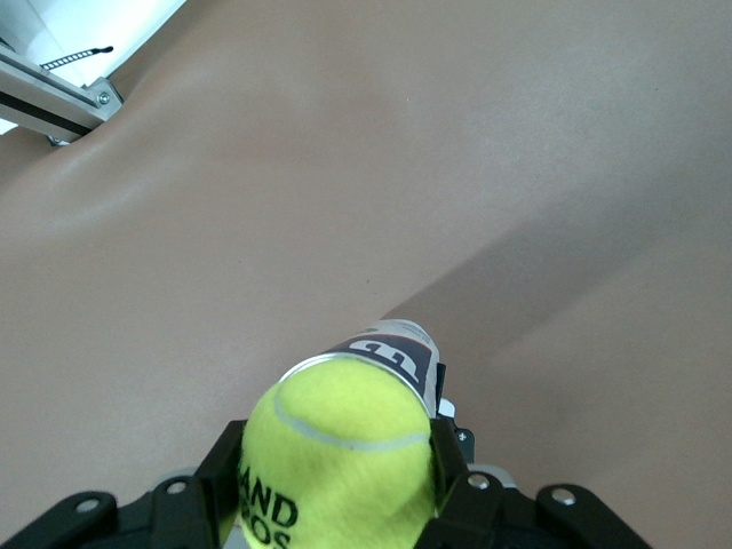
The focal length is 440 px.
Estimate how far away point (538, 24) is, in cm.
37.2
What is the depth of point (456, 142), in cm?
38.2
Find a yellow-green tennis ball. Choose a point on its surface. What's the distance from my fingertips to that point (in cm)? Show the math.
Where the fingertips would meet: at (339, 437), depth ≈ 16.4 cm
Yellow-green tennis ball: at (336, 463), depth ≈ 11.5 cm
Forward = object depth − fingertip depth = 11.5 − 16.4 = -4.9 cm
Right of the fingertips ≈ 0.3 cm
Down from the fingertips ≈ -1.1 cm
Total distance = √(forward² + right² + down²) = √((-4.9)² + 0.3² + (-1.1)²) = 5.0 cm
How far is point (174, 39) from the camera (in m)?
0.41
